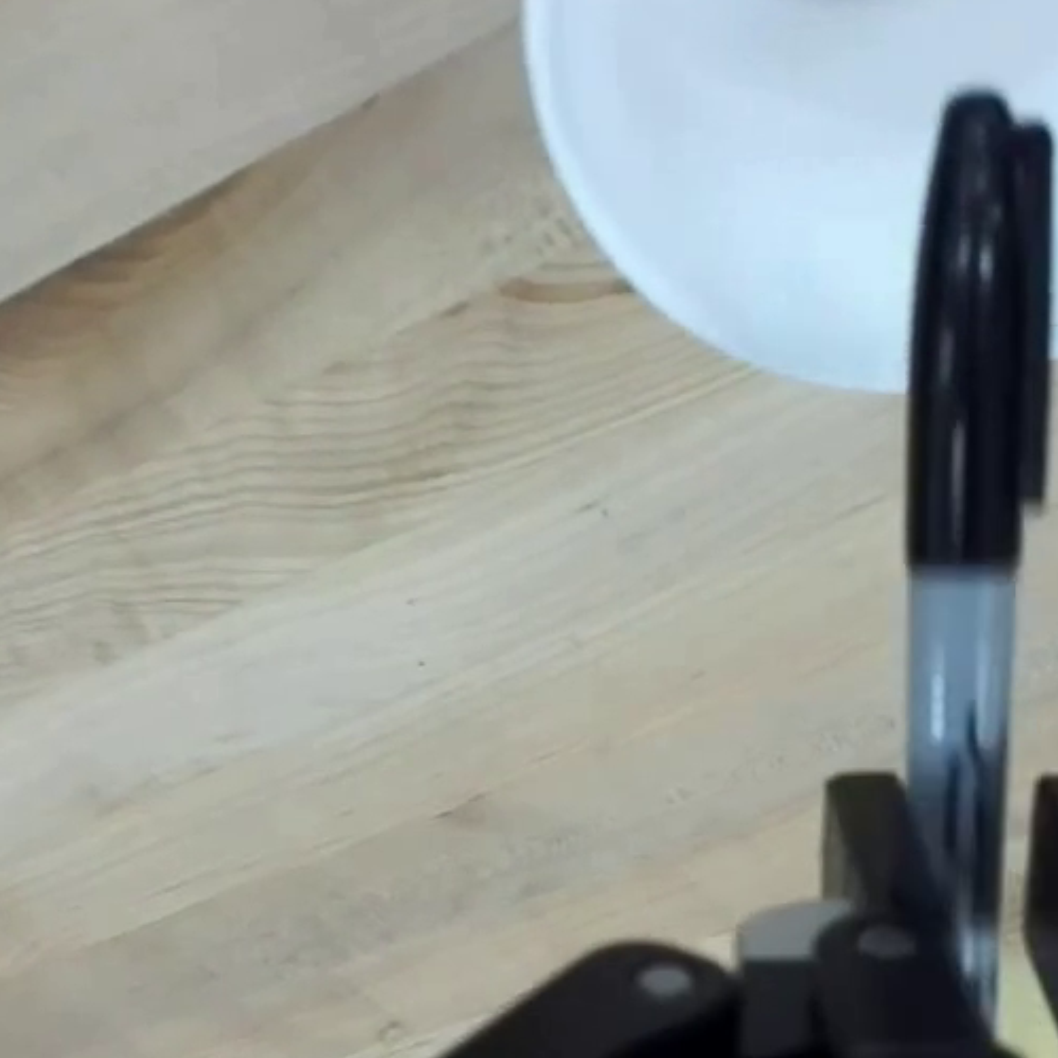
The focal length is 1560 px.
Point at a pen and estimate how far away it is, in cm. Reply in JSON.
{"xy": [961, 380], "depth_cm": 15.0}
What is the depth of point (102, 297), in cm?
30.5
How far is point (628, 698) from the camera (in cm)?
38.9
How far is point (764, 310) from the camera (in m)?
0.199
